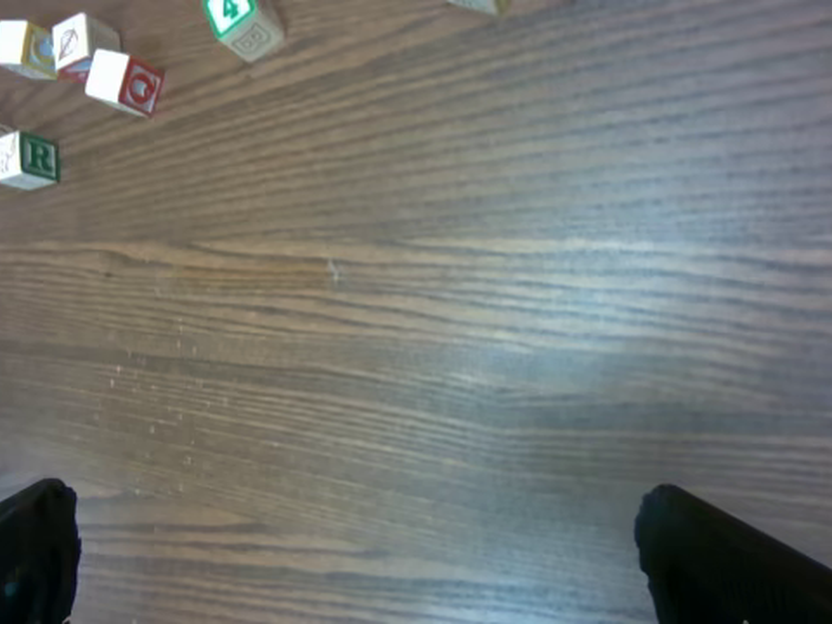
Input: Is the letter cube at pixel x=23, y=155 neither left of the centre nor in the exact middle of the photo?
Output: No.
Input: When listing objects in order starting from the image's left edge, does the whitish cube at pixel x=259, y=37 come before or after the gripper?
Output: Before.
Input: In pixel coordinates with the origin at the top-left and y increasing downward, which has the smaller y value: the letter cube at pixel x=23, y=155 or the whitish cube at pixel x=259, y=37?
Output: The whitish cube.
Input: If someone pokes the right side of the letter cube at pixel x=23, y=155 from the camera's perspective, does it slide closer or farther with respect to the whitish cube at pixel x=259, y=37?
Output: Farther.
